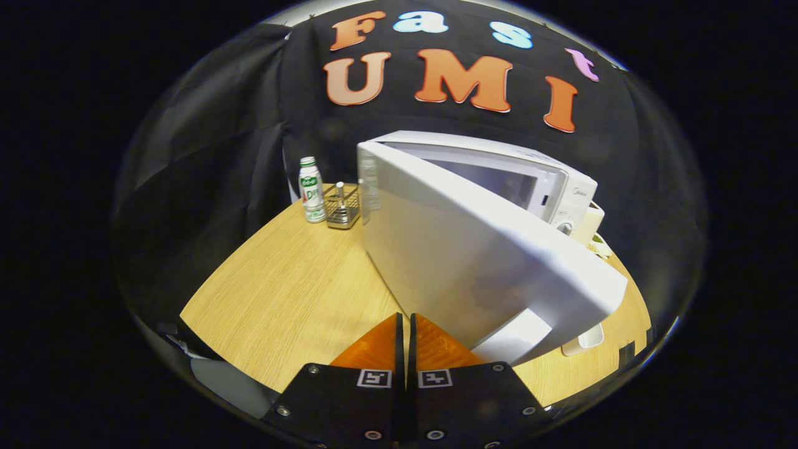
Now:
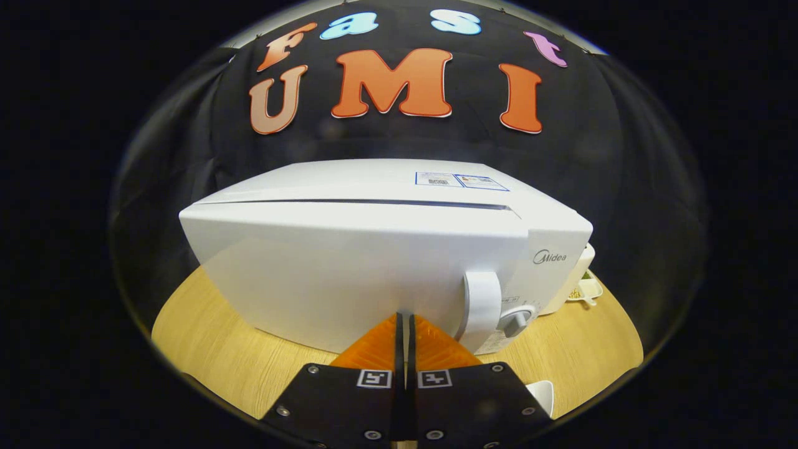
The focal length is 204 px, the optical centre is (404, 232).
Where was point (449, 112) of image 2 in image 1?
[508, 109]
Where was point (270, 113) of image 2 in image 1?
[352, 88]
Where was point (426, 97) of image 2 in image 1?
[492, 96]
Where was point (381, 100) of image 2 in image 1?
[457, 92]
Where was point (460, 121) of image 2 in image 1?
[514, 116]
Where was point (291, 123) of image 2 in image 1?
[374, 98]
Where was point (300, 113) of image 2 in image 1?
[382, 91]
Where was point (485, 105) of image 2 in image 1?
[533, 106]
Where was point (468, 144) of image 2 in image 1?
[519, 134]
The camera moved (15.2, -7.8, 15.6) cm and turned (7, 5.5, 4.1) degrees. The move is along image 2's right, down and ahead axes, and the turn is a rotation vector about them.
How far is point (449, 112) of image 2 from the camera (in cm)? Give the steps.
In image 1: (508, 109)
Lens distortion: too large to triangulate
Estimated depth ≈ 44.8 cm
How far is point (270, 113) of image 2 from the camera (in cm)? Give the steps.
In image 1: (352, 88)
Lens distortion: too large to triangulate
Estimated depth ≈ 46.4 cm
